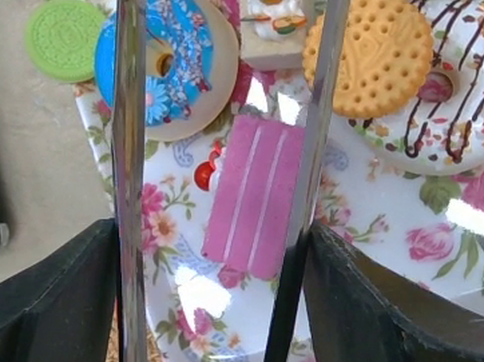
(1) If a robot sorting these two by position mixed up its rule and ordered them right-to-left instead of left-to-right, which comes first, the orange biscuit or the blue donut?
Solution: the orange biscuit
(2) After swapping the orange biscuit with the blue donut, is the blue donut on the right or left side of the orange biscuit, as seen by the camera?
Solution: right
(3) Scanning this photo from bottom to top, which do you reach first, the blue donut or the pink cake?
Solution: the pink cake
